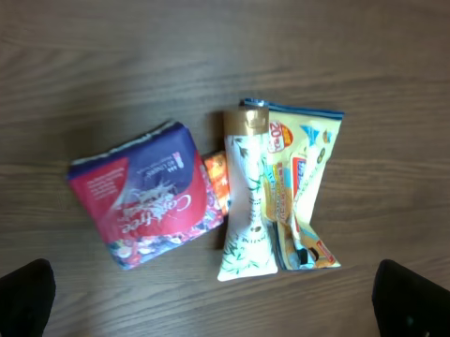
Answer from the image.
Would pushing the yellow packet seen at [304, 127] toward the gripper mean moving it rightward in the camera's view?
1) yes 2) no
2
If the gripper moves left in the camera's view, relative to the yellow packet seen at [304, 127] is it heading away from it or toward it?
1) toward it 2) away from it
2
